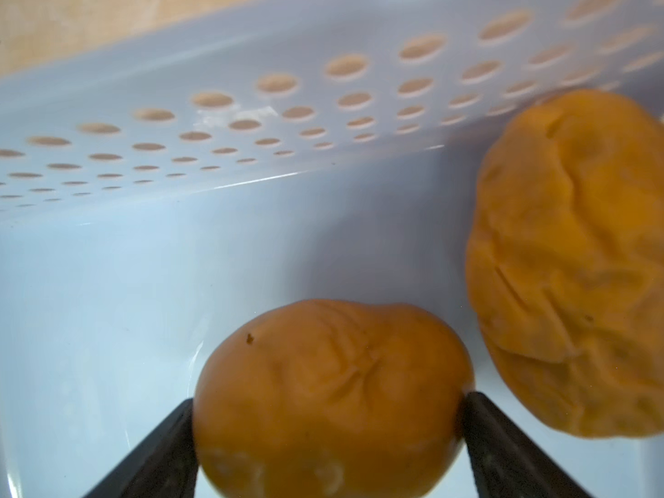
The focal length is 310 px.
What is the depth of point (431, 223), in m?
0.12
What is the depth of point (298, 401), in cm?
7.5
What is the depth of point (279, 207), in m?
0.13
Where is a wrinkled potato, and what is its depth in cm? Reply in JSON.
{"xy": [589, 270], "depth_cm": 7.1}
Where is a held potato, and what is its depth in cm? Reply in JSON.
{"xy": [330, 384], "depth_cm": 7.6}
